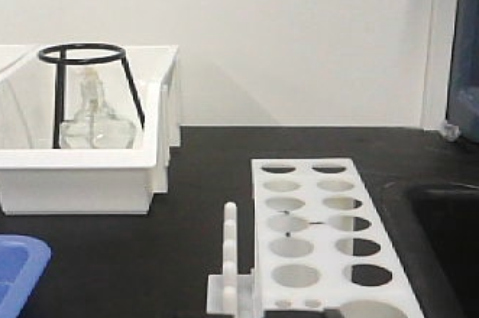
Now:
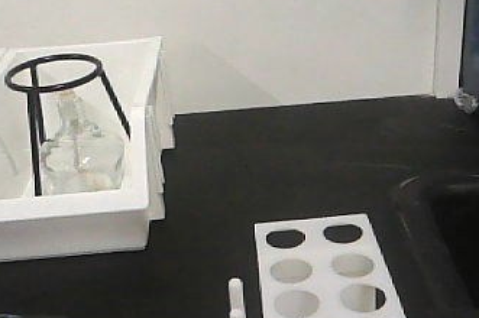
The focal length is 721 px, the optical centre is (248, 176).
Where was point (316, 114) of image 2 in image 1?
[312, 135]
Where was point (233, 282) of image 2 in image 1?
[228, 206]
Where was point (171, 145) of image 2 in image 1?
[177, 143]
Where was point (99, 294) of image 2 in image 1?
[102, 241]
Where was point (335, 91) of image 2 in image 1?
[331, 118]
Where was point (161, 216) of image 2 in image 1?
[164, 190]
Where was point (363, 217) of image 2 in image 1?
[348, 161]
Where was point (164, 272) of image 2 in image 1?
[163, 230]
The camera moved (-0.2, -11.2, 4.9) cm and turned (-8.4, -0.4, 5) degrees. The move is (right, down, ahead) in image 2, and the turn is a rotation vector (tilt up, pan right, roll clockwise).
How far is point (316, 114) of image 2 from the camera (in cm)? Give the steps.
Same point in image 1: (312, 135)
Lens distortion: small
Corrected for the turn = (312, 135) rotated by (8.4, 0.4, -5) degrees = (310, 22)
Disparity in y = 22 − 114 = -92 px
Pixels from centre = 22 − 176 = -154 px
Depth = (focal length × move down − pixels from centre × move ahead) ÷ disparity = (721 × (-11.2) − (-154) × 4.9) ÷ (-92) = (-8075.2 − (-754.6)) ÷ (-92) = -7320.6 ÷ (-92) = 79.6 cm
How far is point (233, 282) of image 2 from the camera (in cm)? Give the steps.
Same point in image 1: (228, 206)
Lens distortion: small
Corrected for the turn = (228, 206) rotated by (8.4, 0.4, -5) degrees = (231, 102)
Disparity in y = 102 − 282 = -180 px
Pixels from centre = 102 − 176 = -74 px
Depth = (focal length × move down − pixels from centre × move ahead) ÷ disparity = (721 × (-11.2) − (-74) × 4.9) ÷ (-180) = (-8075.2 − (-362.6)) ÷ (-180) = -7712.6 ÷ (-180) = 42.8 cm
